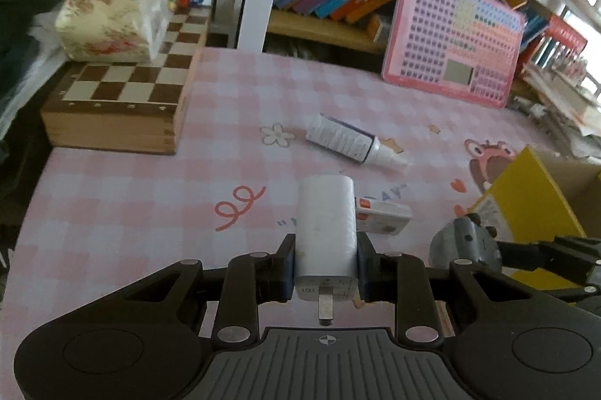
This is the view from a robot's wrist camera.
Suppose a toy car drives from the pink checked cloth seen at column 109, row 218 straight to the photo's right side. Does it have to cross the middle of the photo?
Yes
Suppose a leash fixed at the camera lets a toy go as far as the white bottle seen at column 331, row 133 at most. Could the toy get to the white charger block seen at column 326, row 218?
Yes
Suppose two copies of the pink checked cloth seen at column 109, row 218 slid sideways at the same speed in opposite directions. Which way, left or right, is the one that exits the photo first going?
Left
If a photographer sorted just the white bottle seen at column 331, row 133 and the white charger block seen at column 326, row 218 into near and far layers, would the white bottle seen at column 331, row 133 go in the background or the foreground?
The background
